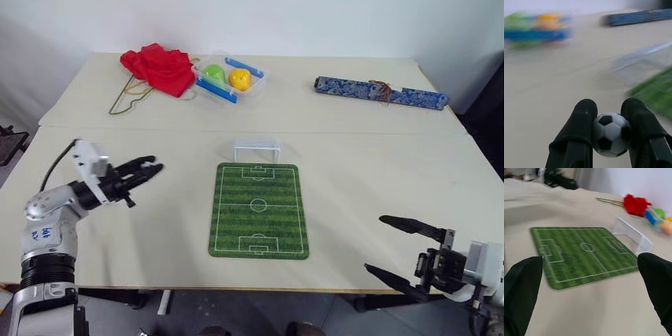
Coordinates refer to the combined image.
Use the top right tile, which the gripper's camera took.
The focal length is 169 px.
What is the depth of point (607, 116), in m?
0.08
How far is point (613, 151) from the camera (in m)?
0.07
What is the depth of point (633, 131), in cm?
7.5
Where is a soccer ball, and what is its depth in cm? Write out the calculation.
Position in the image: (609, 134)
Opposite edges: (610, 157), (612, 113)
Apparent span = sqrt((612 - 610)**2 + (157 - 113)**2) = 44 px
Physical span ~ 2.1 cm
Depth = focal length * physical span / apparent span = 169 * 2.1 / 44 = 8.1 cm
